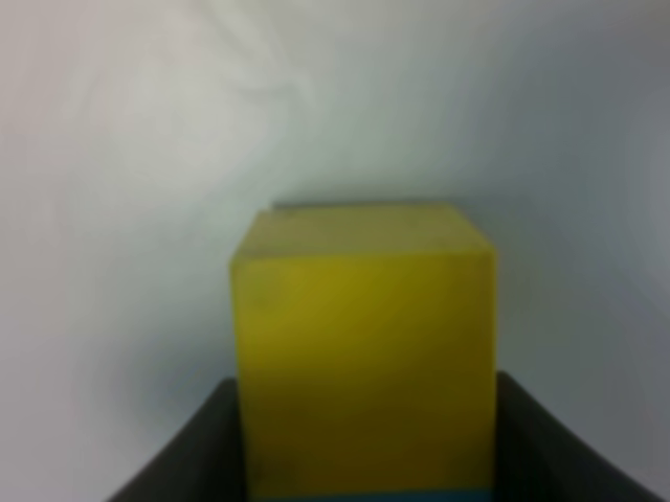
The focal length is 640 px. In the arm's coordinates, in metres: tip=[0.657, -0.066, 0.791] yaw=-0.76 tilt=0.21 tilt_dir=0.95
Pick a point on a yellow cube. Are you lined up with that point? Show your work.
Yellow cube: at (365, 346)
Where the gripper would land: (350, 410)
Gap right in the picture ≈ 0.002 m
Gap up in the picture ≈ 0.017 m
Picture right, in the arm's axes = (cos(yaw), sin(yaw)) = (cos(-0.76), sin(-0.76)) = (0.725, -0.689)
Picture up, in the arm's axes = (-sin(yaw), cos(yaw)) = (0.689, 0.725)
Move = gap right × picture right + gap up × picture up = 0.002 × (0.725, -0.689) + 0.017 × (0.689, 0.725) = (0.013, 0.011) m
New position = tip + move = (0.657, -0.066) + (0.013, 0.011) = (0.670, -0.055) m
Length of the move = √(0.013² + 0.011²) = 0.017 m
Lined up (within 0.02 m)? 0.017 < 0.02, so yes
